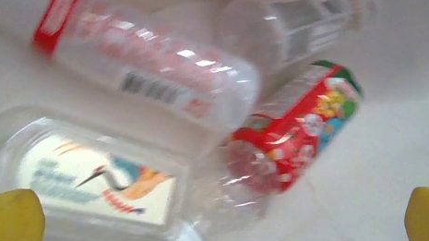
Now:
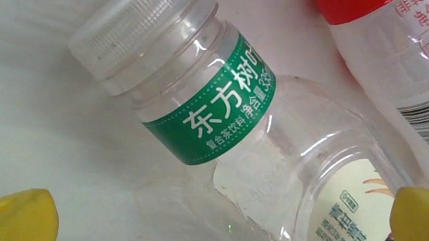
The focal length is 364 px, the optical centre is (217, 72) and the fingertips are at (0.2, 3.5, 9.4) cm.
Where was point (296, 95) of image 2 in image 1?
out of view
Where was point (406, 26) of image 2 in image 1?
[79, 42]
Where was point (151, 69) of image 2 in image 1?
out of view
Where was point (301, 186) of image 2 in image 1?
[1, 171]
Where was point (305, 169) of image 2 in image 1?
[2, 161]
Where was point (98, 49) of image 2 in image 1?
out of view
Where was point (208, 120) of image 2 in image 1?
out of view
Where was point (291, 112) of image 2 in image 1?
out of view
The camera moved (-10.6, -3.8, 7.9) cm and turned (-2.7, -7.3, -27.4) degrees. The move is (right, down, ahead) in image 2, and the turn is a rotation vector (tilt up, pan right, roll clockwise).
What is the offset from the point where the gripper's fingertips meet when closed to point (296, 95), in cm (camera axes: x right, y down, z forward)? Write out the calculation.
In image 1: out of view, so can't triangulate
Depth by eye ≈ 10.8 cm
Right of the camera = (x - centre x) * depth / focal length = (296 - 217) * 10.8 / 364 = 2.3 cm
Down from the camera = (y - centre y) * depth / focal length = (95 - 72) * 10.8 / 364 = 0.7 cm
Offset = (right, down, depth) - fingertips = (2.3, 0.7, 10.8) - (0.2, 3.5, 9.4) = (2.1, -2.8, 1.4) cm
Between the fingers? no
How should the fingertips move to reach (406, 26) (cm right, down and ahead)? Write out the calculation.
In image 1: (79, 42)
Lens distortion: small
Without the rotation = (79, 42) rotated by (2.7, 7.3, 27.4) degrees = (159, -21)
Shift in x = 159 - 406 = -247 px
Pixels from centre = 159 - 217 = -58 px
Depth = (focal length * move right - pixels from centre * move ahead) / shift = (364 * (-10.6) - (-58) * 7.9) / (-247) = (-3858.4 - (-458.2)) / (-247) = -3400.2 / (-247) = 13.8 cm
Right of the camera = (x - centre x) * depth / focal length = (406 - 217) * 13.8 / 364 = 7.2 cm
Down from the camera = (y - centre y) * depth / focal length = (26 - 72) * 13.8 / 364 = -1.7 cm
Offset = (right, down, depth) - fingertips = (7.2, -1.7, 13.8) - (0.2, 3.5, 9.4) = (7.0, -5.2, 4.4) cm
Between the fingers? no
